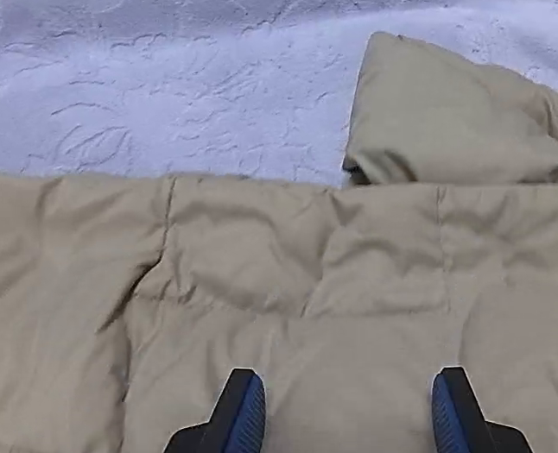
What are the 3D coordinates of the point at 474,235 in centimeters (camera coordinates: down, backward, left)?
(0.2, -14.8, -5.7)

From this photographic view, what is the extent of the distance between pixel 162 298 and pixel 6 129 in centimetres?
14.6

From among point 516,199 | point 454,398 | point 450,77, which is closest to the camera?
point 454,398

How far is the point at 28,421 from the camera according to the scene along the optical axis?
11.8 centimetres

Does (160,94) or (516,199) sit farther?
(160,94)

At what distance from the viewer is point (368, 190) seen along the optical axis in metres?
0.160

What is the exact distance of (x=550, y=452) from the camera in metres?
0.101

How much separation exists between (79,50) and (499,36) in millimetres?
226

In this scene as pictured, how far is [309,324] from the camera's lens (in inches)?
5.46

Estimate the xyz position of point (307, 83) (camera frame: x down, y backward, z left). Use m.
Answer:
(-0.069, -0.251, -0.013)

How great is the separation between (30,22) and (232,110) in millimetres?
133

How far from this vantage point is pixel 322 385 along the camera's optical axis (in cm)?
12.5

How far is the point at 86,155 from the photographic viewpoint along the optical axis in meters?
0.225

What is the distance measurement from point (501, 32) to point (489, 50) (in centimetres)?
2.0

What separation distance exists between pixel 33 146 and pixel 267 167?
0.358ft

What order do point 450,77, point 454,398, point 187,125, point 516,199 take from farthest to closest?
point 187,125, point 450,77, point 516,199, point 454,398

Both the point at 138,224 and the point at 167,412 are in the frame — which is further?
the point at 138,224

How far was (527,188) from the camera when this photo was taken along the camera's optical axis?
0.150 metres

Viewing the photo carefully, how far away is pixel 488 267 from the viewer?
142 millimetres

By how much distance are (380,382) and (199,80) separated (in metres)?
0.179

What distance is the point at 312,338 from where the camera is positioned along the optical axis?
135 millimetres

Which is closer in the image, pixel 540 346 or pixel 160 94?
pixel 540 346

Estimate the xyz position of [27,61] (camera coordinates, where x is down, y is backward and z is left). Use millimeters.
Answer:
(-86, -249, 134)
